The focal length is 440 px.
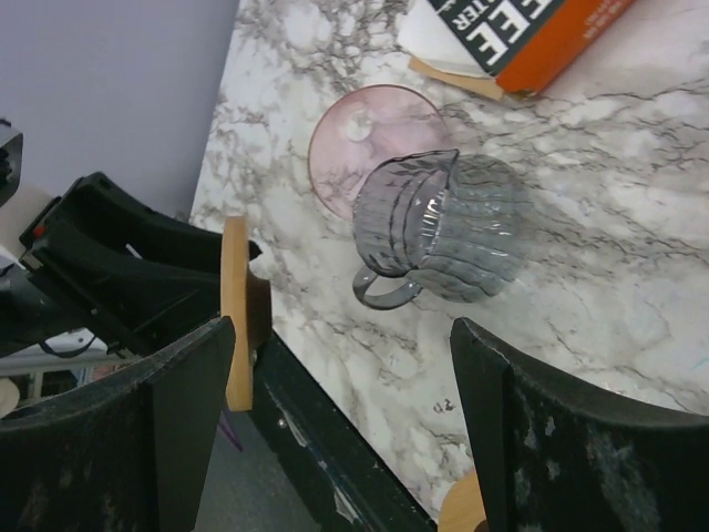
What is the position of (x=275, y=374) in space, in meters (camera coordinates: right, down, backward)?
(-0.103, 0.131, -0.543)

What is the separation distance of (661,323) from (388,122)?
0.914 ft

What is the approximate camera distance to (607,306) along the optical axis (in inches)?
10.53

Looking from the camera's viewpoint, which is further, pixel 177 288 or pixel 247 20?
pixel 247 20

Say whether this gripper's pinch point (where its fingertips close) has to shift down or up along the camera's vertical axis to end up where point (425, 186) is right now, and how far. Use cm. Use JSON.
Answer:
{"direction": "up", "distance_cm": 6.8}

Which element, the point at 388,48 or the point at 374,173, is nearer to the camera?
the point at 374,173

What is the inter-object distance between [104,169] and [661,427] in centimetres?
81.7

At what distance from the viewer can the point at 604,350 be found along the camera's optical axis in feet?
0.878

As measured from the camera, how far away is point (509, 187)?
0.291 metres

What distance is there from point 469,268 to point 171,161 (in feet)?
2.149

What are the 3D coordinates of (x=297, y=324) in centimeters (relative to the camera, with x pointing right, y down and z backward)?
(-7.1, 6.5, -51.3)

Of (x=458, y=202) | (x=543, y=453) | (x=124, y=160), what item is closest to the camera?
(x=543, y=453)

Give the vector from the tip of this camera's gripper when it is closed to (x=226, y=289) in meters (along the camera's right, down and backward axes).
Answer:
(-0.064, -0.008, -0.082)

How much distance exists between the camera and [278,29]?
1.859 feet

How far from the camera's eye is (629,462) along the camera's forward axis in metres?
0.052

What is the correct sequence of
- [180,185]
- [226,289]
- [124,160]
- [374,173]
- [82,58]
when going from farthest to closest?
[180,185] > [124,160] > [82,58] > [374,173] > [226,289]

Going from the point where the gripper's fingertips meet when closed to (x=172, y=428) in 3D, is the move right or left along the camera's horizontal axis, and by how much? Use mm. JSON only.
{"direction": "left", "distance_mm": 37}

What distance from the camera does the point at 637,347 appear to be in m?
0.255

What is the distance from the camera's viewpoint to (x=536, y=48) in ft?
0.857

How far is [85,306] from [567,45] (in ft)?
1.097

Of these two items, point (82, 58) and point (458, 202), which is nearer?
point (458, 202)

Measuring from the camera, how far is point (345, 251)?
1.486 feet

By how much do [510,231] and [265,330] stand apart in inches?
6.71

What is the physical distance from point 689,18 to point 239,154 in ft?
1.751

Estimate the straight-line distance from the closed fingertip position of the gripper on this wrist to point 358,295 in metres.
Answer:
0.168

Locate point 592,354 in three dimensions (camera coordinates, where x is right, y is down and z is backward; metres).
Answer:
(0.148, 0.054, -0.273)

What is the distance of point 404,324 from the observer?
390mm
